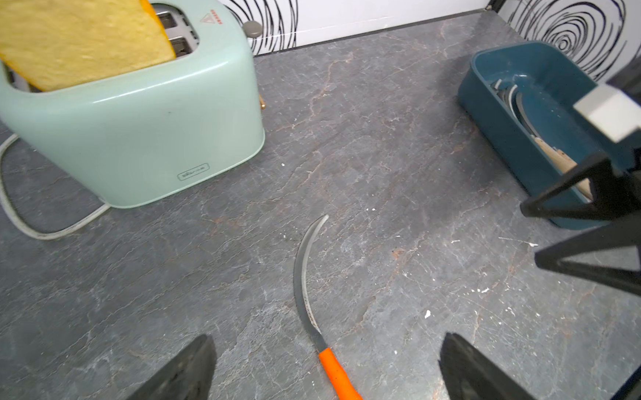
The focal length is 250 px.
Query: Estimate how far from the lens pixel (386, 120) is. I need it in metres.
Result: 0.461 m
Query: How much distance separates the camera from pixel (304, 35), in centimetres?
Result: 54.2 cm
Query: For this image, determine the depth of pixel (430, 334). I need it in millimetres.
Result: 313 mm
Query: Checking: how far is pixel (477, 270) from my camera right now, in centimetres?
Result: 35.7 cm
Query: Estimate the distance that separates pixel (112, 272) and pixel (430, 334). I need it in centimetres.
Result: 40.0 cm
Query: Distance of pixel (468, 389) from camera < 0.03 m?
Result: No
